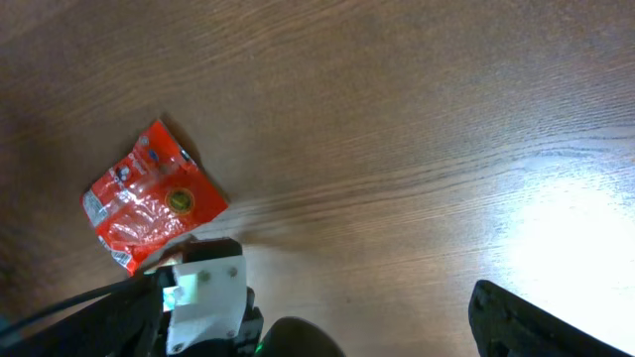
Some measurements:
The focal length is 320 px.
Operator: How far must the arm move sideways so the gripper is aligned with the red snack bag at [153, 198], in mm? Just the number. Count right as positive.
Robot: -174
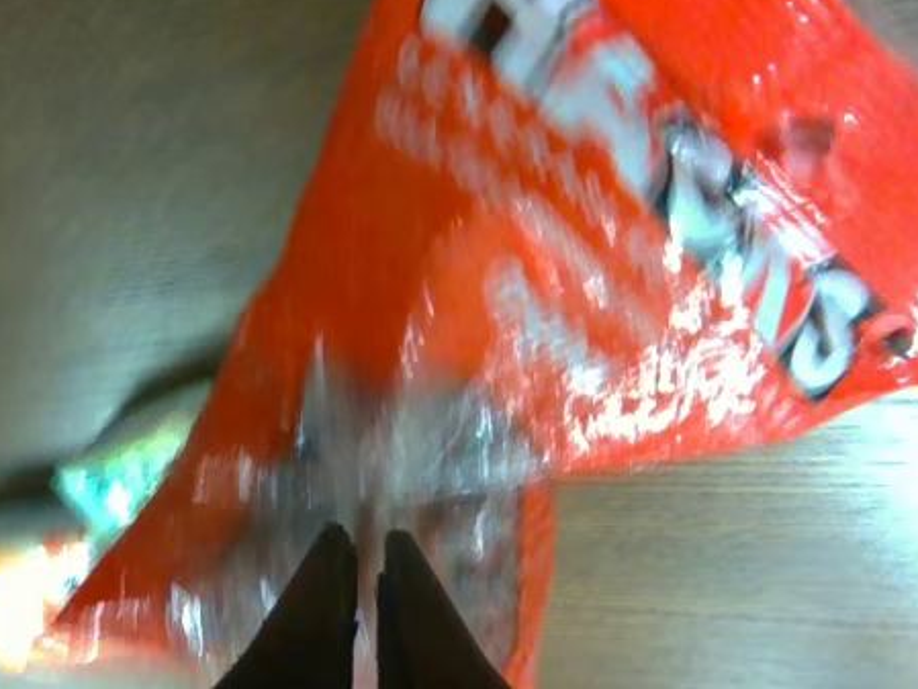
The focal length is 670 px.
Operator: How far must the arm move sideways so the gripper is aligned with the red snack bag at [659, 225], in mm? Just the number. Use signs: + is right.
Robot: 52
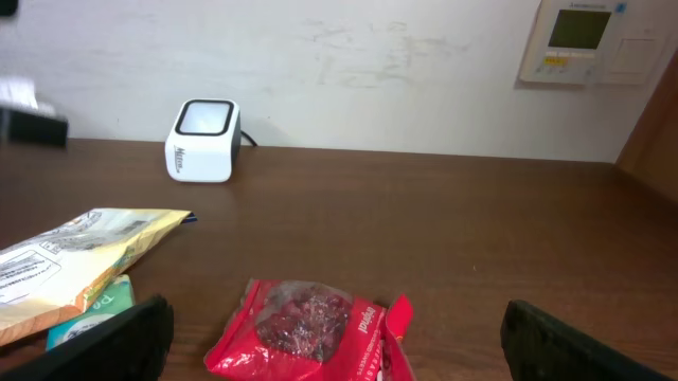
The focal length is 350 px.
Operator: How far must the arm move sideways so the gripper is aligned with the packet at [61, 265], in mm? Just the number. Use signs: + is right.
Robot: -217
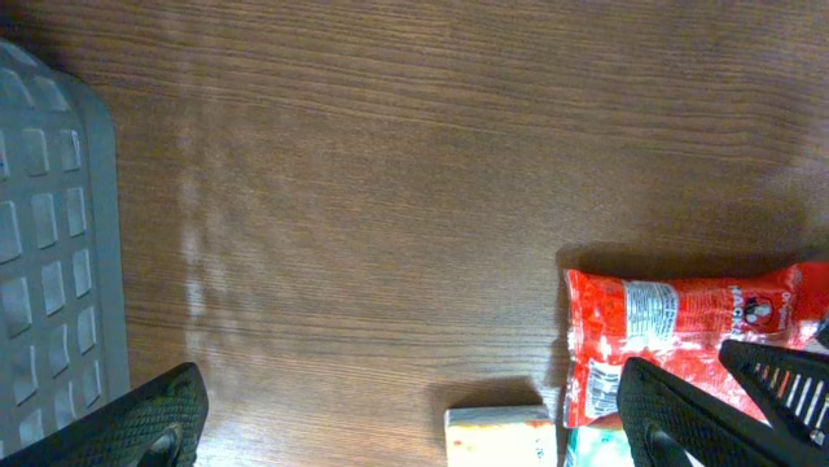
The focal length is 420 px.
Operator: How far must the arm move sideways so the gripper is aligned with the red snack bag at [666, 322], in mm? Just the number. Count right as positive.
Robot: 154
